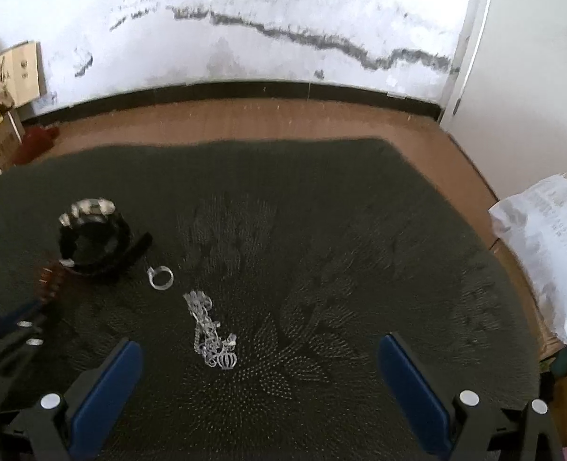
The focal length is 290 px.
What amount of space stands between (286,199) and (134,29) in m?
1.37

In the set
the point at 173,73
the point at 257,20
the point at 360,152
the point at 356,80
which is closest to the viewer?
the point at 360,152

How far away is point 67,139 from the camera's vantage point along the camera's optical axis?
1129 mm

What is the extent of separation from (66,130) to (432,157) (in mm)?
1890

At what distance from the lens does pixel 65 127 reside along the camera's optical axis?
3.995 feet

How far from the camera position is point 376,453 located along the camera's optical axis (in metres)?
0.14

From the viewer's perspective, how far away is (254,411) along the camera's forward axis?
0.503 feet

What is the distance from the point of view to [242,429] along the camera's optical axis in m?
0.14

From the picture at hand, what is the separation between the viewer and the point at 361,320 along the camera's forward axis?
0.20 m

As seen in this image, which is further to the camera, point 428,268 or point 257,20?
point 257,20

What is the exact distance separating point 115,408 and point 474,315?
26.6 cm

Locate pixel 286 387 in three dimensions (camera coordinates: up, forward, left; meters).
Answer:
(-0.100, 0.165, -0.003)

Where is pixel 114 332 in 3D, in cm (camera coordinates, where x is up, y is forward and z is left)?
(-7.3, 17.5, 12.3)

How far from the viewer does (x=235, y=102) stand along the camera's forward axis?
4.413 feet

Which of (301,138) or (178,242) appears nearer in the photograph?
(178,242)

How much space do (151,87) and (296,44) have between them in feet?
2.47

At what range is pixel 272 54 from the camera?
1.21 meters
